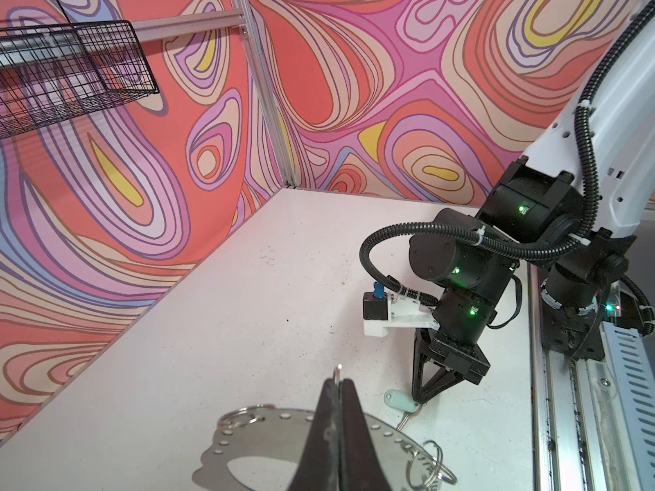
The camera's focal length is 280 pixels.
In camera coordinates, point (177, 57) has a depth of 63.5 centimetres.
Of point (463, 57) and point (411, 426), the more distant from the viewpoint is point (463, 57).
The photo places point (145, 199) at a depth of 62.3 centimetres.
